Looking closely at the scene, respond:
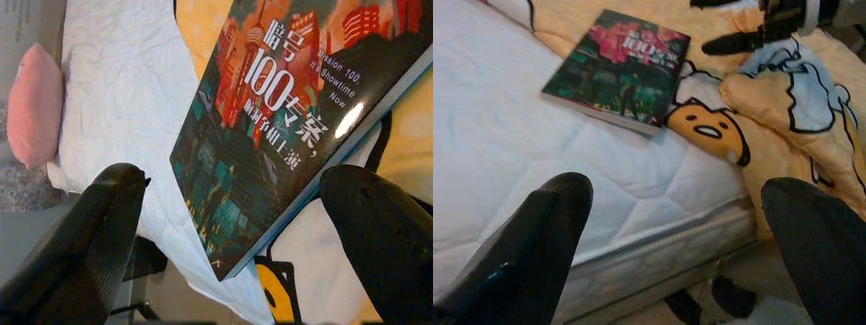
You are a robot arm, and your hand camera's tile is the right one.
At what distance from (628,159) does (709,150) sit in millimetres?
99

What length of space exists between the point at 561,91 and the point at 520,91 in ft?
0.147

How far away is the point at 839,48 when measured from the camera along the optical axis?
1.754 ft

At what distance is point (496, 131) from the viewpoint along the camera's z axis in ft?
0.872

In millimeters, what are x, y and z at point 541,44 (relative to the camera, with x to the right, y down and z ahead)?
(-144, -153, 351)

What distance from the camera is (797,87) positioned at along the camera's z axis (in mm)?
340

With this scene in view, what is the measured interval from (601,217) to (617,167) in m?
0.054

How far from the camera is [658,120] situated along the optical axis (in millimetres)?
300

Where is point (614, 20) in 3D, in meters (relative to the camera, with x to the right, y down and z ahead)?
(-0.053, -0.200, 0.383)

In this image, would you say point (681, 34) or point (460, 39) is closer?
point (460, 39)

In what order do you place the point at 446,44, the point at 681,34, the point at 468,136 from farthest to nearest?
1. the point at 681,34
2. the point at 446,44
3. the point at 468,136

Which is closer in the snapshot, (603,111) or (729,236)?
(603,111)

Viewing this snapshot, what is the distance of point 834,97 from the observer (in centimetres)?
37.8

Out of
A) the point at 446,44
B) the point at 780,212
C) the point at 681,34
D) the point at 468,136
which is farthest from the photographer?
the point at 681,34

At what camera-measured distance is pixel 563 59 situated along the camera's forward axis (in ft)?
1.115

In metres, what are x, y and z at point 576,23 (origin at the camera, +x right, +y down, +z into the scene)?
(-0.103, -0.188, 0.367)

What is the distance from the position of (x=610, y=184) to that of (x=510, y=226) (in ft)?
0.707

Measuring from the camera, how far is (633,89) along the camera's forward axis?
1.045 feet

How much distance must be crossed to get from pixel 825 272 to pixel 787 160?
297 millimetres

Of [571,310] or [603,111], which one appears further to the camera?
[571,310]

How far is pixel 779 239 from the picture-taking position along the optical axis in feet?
0.294

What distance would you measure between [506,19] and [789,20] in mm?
356

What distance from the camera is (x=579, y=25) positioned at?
1.202ft
